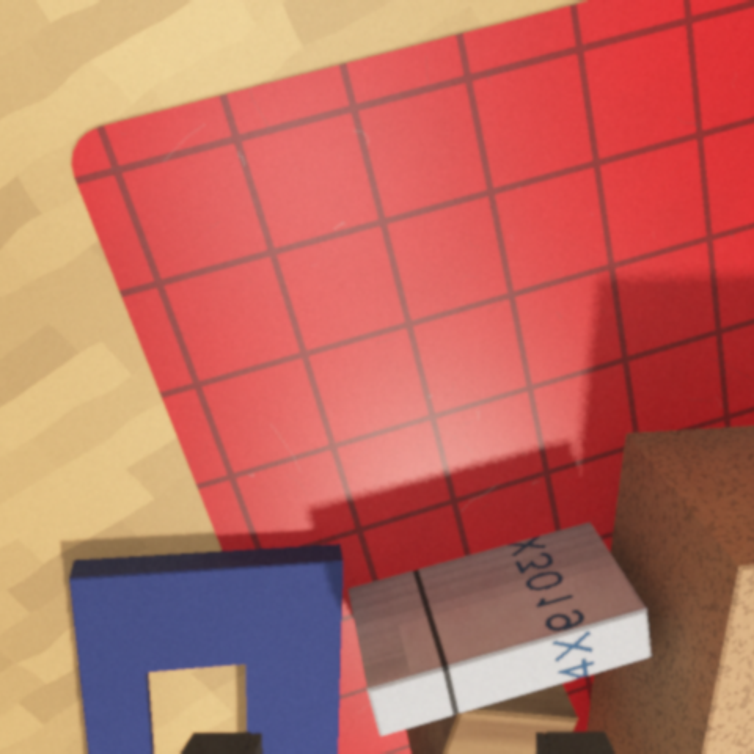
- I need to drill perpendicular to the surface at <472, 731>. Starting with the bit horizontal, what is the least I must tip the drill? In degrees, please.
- Approx. 90°
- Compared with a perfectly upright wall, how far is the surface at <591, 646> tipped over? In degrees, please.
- Approx. 90°
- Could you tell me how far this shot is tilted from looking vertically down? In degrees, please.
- Approx. 25°
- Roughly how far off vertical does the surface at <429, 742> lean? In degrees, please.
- Approx. 0°
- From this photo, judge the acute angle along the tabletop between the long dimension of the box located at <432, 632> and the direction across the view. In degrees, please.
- Approx. 12°
